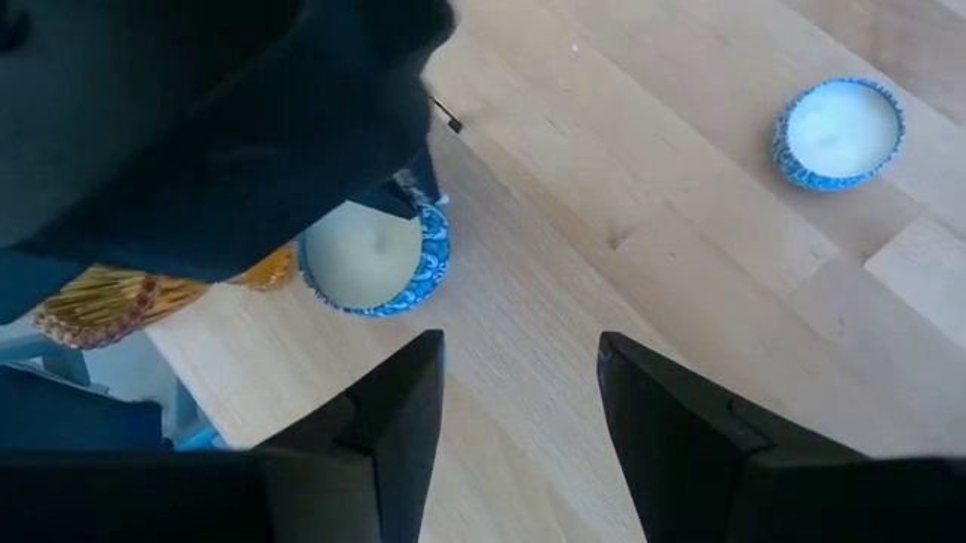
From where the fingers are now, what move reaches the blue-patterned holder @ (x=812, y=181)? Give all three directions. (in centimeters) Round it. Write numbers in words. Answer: right by eighteen centimetres, up by zero centimetres, forward by nineteen centimetres
